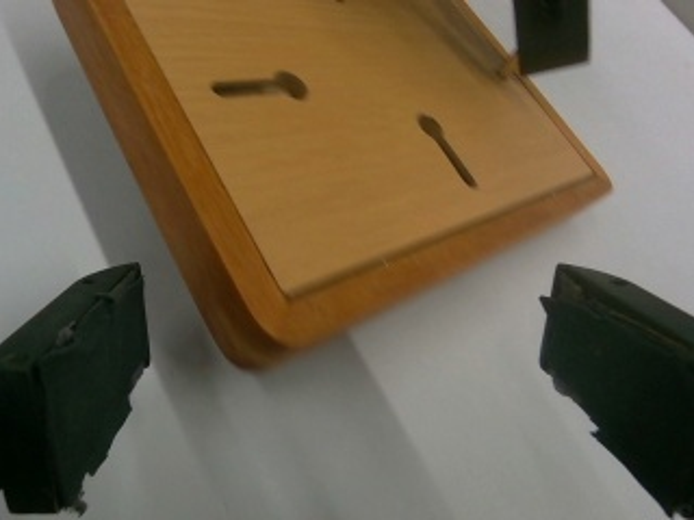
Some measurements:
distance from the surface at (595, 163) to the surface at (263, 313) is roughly 0.16 m
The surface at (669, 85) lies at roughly 0.32 m from the camera.
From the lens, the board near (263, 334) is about 0.09 m away.
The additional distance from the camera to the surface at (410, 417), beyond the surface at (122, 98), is 0.04 m.
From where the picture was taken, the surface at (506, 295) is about 0.17 m away.
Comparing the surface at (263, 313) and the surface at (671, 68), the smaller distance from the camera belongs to the surface at (263, 313).
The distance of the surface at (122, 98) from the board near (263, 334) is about 0.06 m.
